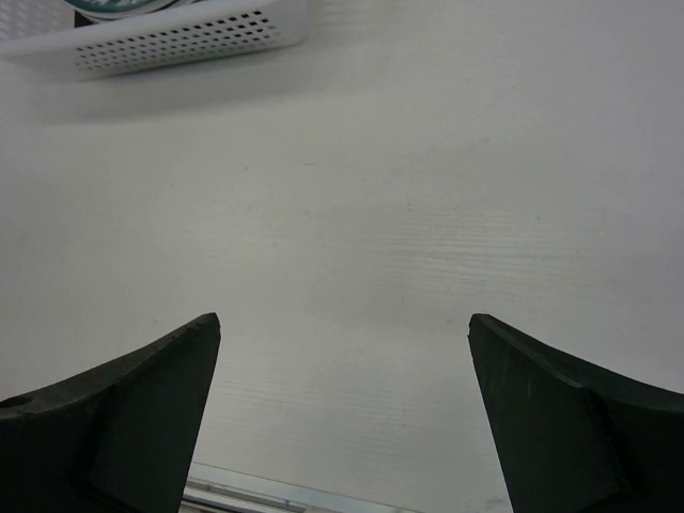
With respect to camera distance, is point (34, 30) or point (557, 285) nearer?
point (557, 285)

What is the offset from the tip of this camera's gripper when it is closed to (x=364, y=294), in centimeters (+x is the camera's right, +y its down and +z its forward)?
(1.7, 0.5, 19.7)

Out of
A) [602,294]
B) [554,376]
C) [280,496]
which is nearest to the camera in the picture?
[554,376]

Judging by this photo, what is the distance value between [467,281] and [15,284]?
45.2cm

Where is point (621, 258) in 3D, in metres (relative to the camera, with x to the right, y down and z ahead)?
(0.201, -0.001, 0.305)

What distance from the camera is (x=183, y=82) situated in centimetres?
41.6

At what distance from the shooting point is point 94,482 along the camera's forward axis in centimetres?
7.6

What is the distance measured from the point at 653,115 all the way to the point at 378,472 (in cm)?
34.2

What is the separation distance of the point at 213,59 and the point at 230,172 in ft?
0.40

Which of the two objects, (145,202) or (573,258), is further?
(145,202)

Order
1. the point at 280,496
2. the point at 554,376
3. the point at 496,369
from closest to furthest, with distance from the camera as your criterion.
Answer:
the point at 554,376
the point at 496,369
the point at 280,496

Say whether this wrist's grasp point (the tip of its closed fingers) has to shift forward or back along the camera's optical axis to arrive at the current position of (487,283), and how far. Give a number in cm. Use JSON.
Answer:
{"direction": "forward", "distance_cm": 17.6}

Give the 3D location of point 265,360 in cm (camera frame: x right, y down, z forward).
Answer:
(-7.0, 8.6, 35.8)

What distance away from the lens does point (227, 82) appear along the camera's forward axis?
40.4 centimetres

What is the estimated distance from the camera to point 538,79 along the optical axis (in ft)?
1.10

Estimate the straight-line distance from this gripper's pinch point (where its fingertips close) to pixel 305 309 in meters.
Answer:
0.21

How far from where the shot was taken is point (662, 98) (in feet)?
1.02

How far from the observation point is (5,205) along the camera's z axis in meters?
0.45

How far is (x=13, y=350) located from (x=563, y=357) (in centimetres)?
51.2

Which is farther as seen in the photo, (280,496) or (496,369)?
(280,496)

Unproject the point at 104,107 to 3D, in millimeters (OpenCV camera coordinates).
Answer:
(-254, -159, 435)

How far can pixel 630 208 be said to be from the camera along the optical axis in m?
0.31

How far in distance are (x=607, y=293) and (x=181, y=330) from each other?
0.982 feet

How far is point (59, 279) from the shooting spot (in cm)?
42.1

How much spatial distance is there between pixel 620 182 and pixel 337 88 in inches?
9.56

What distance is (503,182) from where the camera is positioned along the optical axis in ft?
1.09

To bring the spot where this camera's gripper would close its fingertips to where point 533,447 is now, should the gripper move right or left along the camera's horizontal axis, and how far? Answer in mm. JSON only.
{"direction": "right", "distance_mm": 46}
